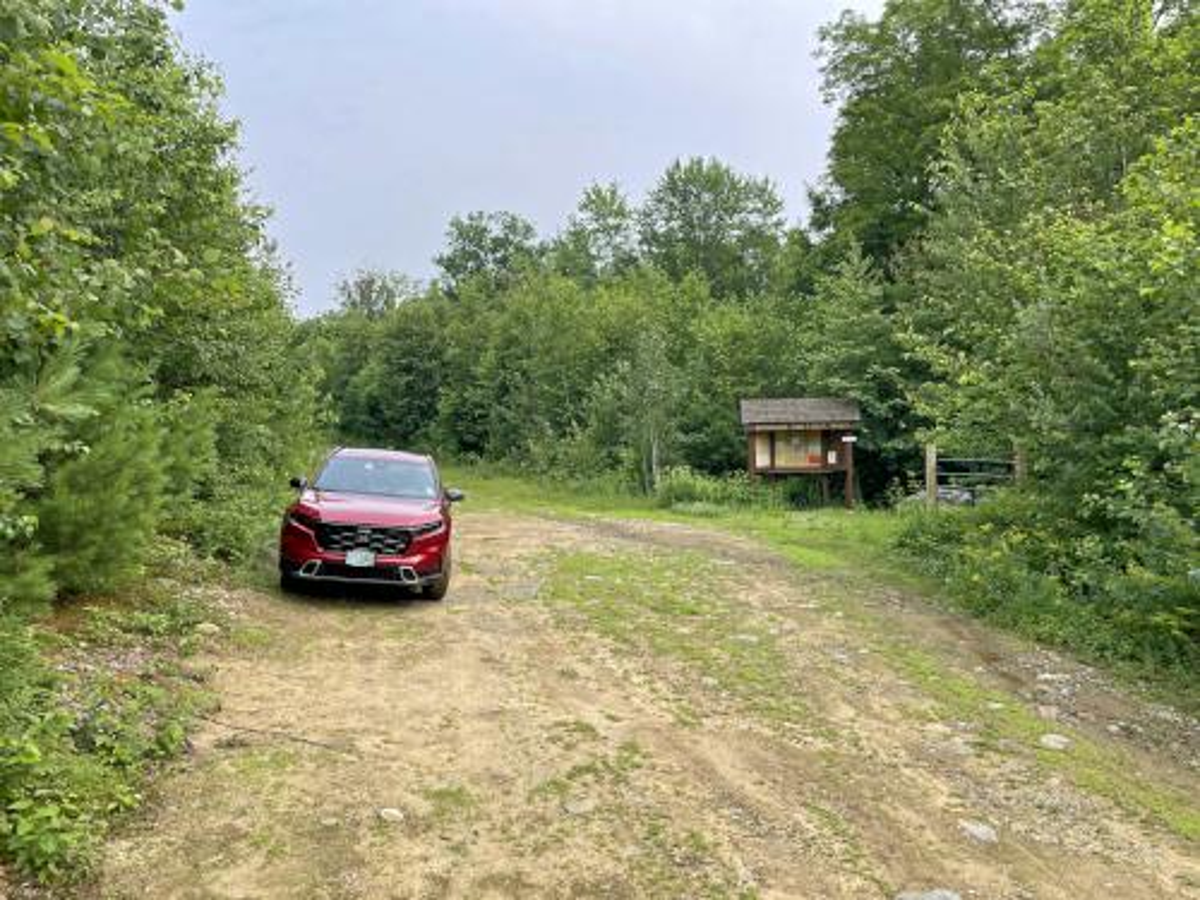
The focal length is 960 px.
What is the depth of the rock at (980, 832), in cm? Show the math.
Opposite edges: (958, 823), (998, 838)
Physical size ≈ 22.4 cm
Apparent size = sqrt((998 - 958)^2 + (838 - 823)^2) = 43 px
Depth = focal length * physical size / apparent size = 960 * 22.4 / 43 = 500.1 cm
